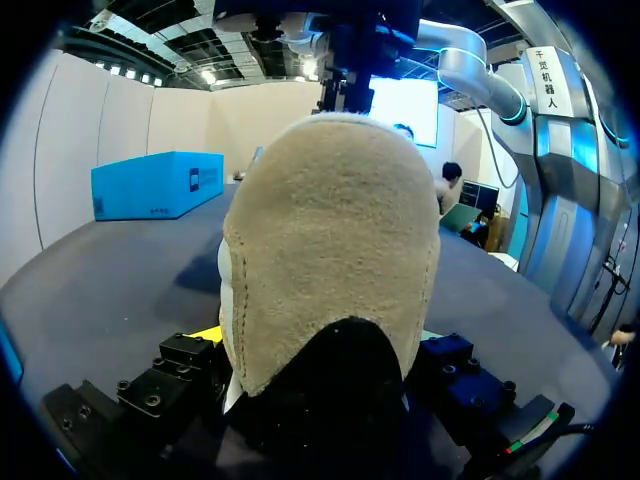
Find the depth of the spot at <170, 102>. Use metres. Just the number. 1.607
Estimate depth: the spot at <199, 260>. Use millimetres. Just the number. 222
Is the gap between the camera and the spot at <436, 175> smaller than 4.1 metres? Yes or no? Yes.
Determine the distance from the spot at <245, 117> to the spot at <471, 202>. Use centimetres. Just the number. 291.4
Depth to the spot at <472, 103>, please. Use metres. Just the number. 2.297
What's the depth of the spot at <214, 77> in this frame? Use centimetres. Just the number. 307.1
